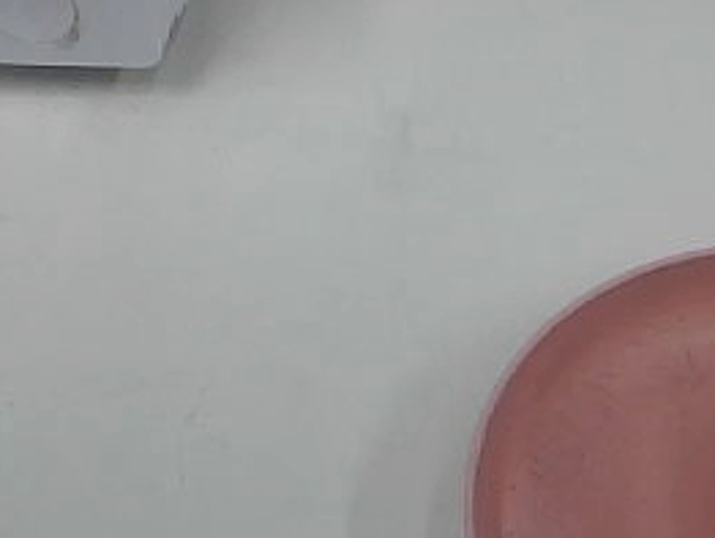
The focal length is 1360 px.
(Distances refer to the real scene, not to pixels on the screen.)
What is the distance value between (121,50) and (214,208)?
0.257 ft

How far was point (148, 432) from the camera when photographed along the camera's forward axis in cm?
43.4

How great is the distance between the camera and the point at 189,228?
49.4cm

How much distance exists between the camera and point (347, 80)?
0.545m

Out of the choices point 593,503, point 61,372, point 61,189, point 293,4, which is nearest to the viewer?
point 593,503

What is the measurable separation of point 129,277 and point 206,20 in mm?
144

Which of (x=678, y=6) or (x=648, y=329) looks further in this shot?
(x=678, y=6)

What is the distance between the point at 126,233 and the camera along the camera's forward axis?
1.618ft

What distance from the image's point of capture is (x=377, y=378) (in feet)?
1.454

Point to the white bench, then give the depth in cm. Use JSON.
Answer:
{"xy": [353, 217], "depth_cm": 49.4}

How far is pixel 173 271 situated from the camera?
1.574 ft

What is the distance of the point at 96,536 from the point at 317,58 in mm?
228

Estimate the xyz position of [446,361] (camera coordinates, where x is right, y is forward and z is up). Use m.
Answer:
(0.029, 0.447, -0.031)

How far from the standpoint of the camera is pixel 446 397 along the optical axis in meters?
0.437

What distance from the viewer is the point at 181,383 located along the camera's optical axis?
446 millimetres

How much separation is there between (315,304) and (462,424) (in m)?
0.071

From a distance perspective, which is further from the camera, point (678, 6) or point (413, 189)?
point (678, 6)

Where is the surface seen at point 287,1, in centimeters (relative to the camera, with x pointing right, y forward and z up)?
(-2.9, 58.1, 11.4)
